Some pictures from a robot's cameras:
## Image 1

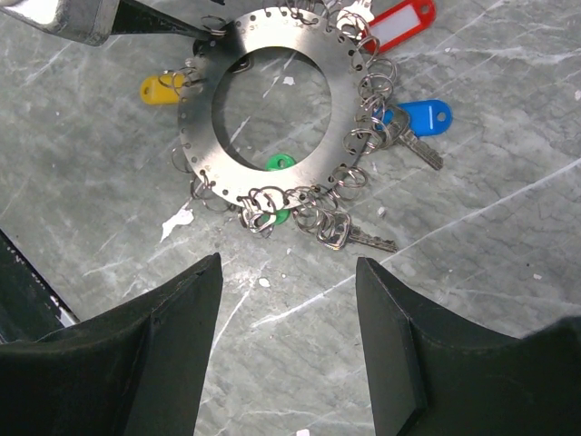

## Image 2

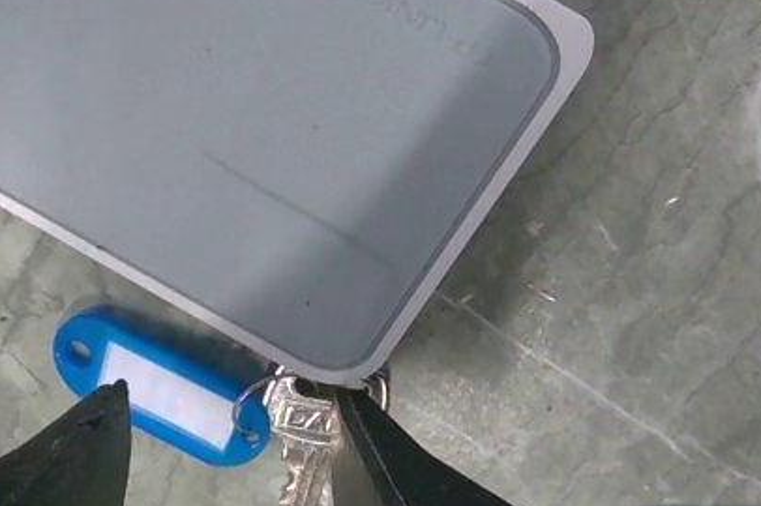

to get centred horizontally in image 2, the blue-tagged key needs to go right.
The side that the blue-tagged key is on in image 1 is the right.
